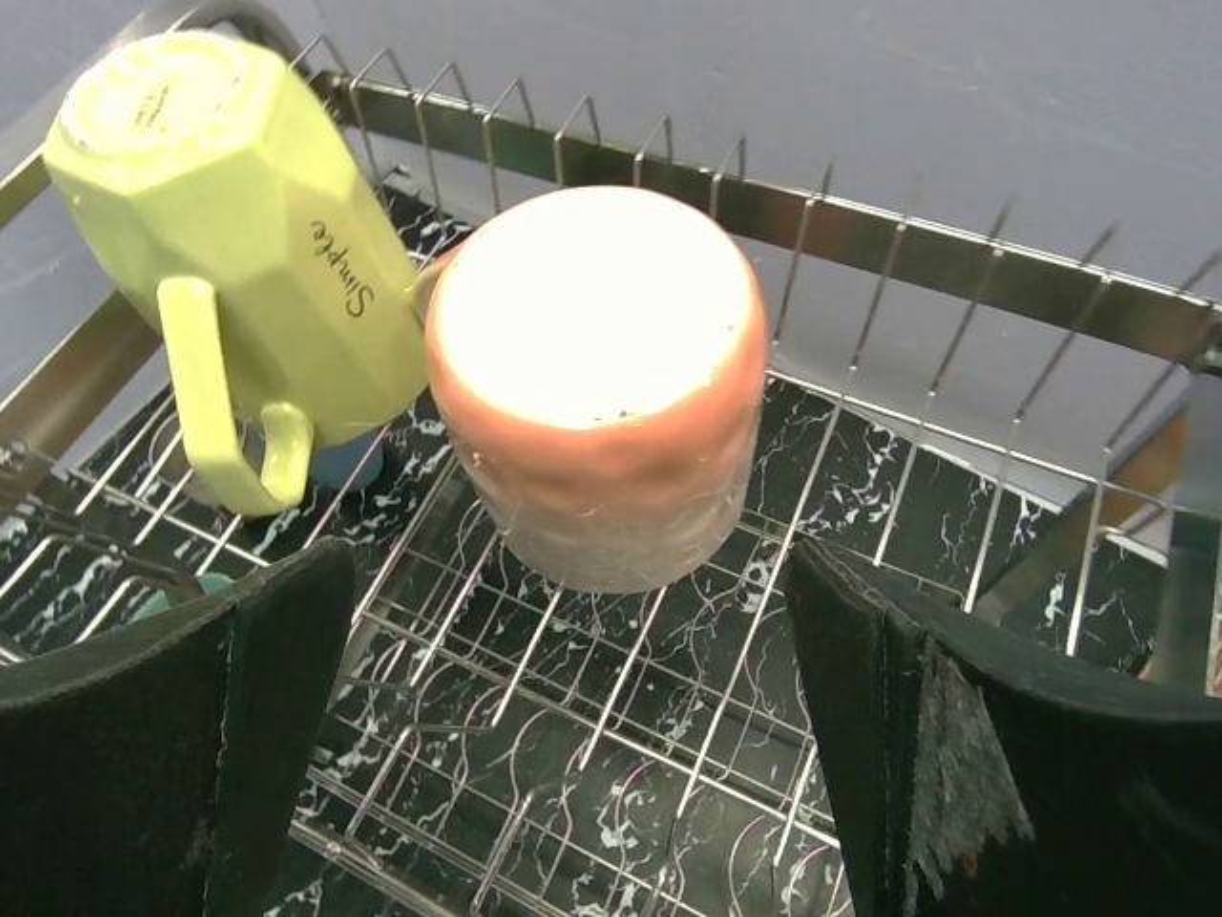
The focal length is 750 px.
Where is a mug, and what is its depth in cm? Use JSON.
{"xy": [214, 190], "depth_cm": 18.2}
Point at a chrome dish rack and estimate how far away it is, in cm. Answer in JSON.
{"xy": [434, 686], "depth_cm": 56.1}
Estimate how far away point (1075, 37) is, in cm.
36.4
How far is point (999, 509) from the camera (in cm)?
59.1
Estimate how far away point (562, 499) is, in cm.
17.7
